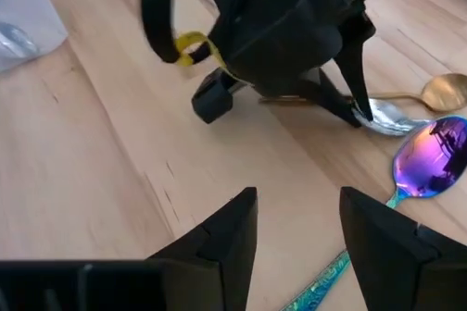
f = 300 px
Sweeping across the image from its left edge, which of the silver spoon located at <6, 39> or the iridescent purple spoon located at <435, 154> would the gripper draw level with first?
A) the silver spoon
B) the iridescent purple spoon
Answer: A)
If the gold spoon located at <448, 93> tows the silver spoon located at <6, 39> behind it, which way is the pair heading in the image, left or right?
A) left
B) right
Answer: B)
If you stood behind the camera looking the way it points, which hand would be on the side of the iridescent purple spoon located at <435, 154>: left or right?
A) left
B) right
Answer: B)
Suppose the arm on whichever side of the frame is closer handles the gold spoon located at <448, 93>. Is that the left-side arm?
A) yes
B) no
Answer: B)
If y counts upward from the bottom of the image, does min(y of the iridescent purple spoon located at <435, 154>, y of the silver spoon located at <6, 39>) equal the y of the iridescent purple spoon located at <435, 154>?
A) no
B) yes
Answer: B)
